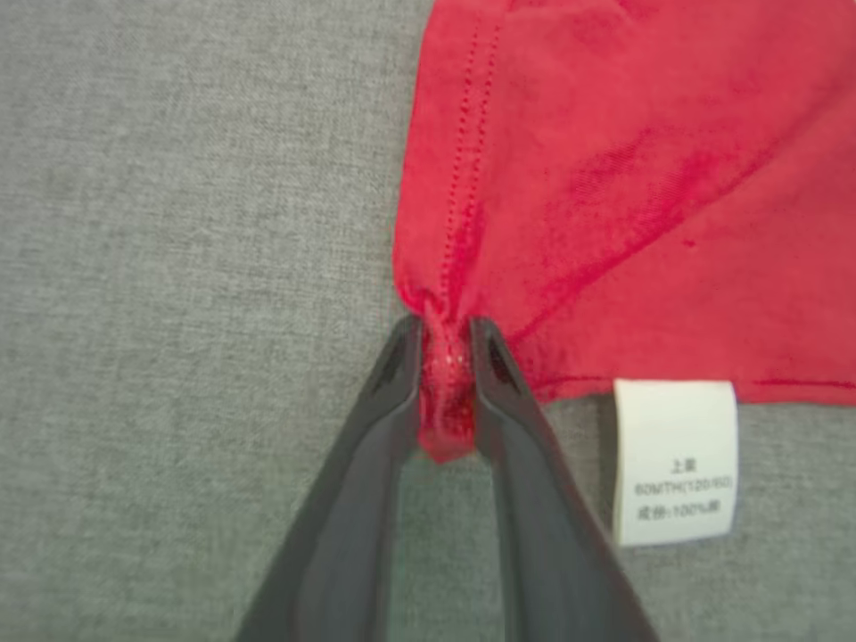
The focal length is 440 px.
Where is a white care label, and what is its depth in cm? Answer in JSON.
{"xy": [674, 459], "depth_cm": 8.6}
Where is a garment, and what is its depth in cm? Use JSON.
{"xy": [664, 178], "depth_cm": 11.1}
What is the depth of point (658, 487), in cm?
8.6
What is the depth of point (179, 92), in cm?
11.1
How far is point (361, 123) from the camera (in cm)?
11.1
